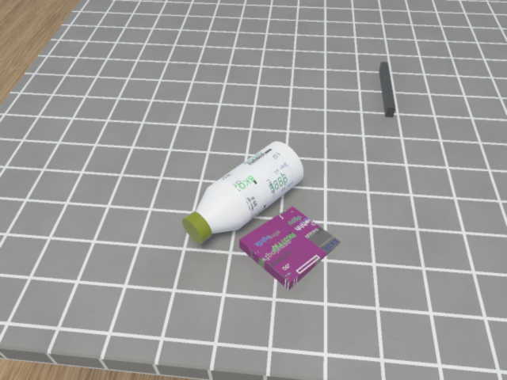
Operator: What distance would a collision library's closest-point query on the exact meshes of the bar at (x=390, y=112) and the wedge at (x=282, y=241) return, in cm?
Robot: 20 cm
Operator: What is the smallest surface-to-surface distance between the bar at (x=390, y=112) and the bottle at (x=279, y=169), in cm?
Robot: 17 cm
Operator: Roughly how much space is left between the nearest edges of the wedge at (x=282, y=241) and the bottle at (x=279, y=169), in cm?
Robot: 1 cm
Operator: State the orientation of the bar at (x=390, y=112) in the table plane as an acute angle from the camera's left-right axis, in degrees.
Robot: 84°
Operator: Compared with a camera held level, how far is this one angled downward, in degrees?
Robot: 48°
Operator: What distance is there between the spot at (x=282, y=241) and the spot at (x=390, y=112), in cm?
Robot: 25 cm
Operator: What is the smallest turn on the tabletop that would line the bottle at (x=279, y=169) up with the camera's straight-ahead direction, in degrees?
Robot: 46°
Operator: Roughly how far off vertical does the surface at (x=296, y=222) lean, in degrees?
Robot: 80°
